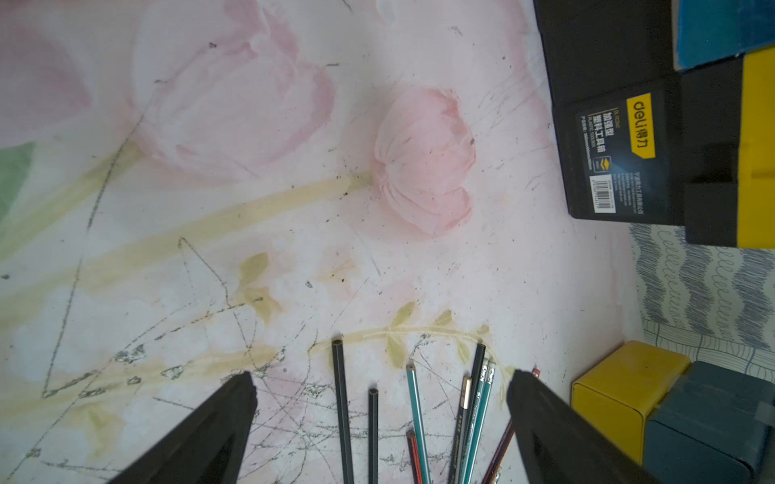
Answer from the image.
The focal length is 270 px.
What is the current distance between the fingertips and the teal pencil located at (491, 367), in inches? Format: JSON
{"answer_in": 8.6}

